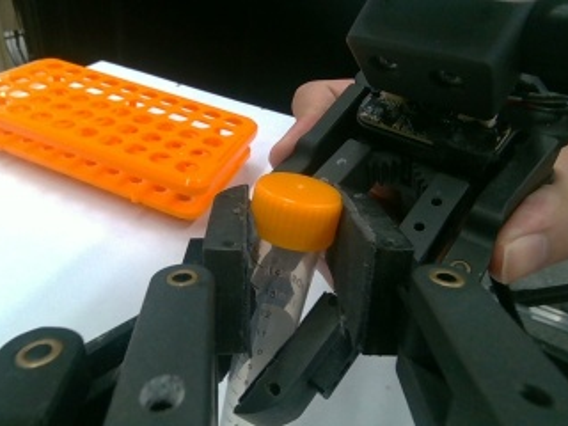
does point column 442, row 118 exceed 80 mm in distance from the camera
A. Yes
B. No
A
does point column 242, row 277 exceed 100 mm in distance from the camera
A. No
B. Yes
A
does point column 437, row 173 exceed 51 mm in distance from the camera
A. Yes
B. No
A
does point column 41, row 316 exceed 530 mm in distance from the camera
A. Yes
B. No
B
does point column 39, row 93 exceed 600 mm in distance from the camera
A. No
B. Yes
A
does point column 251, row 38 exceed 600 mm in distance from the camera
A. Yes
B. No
A
